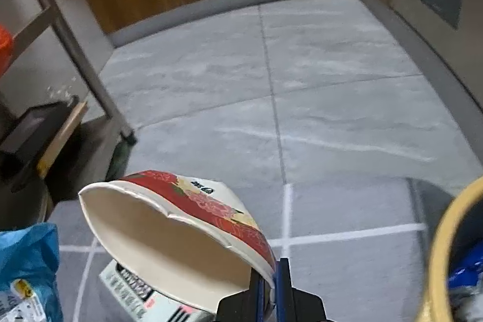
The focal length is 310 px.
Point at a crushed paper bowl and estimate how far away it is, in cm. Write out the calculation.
Pixel: (172, 245)
Edge pixels: (167, 296), (189, 177)
Span in pixels = √((189 - 167)² + (296 - 177)²) = 121 px
Actual span ≈ 5.2 cm
Distance = focal length · actual span / span in pixels = 310 · 5.2 / 121 = 13.3 cm
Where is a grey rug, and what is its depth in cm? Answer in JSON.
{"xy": [350, 210], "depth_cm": 30.6}
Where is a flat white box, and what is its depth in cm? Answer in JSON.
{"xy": [153, 304], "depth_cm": 26.9}
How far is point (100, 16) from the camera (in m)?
1.13
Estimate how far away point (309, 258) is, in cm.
28.7
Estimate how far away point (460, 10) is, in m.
0.46
